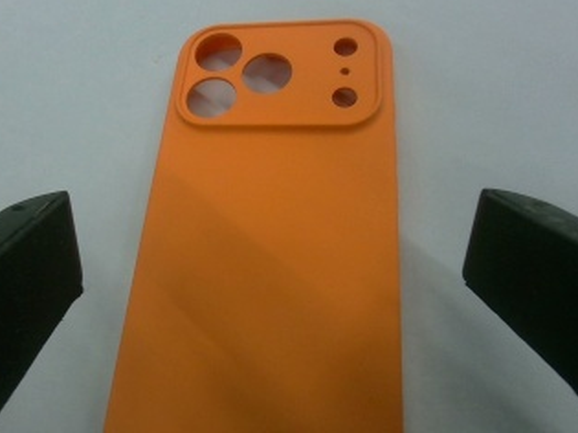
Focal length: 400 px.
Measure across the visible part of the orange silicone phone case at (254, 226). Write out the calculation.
Real size ≈ 7.3 cm
Opposite edges: (145, 226), (397, 226)
Size in the image = 397 - 145 = 252 px
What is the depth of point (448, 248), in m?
0.116
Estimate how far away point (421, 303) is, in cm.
11.1
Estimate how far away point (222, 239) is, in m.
0.116
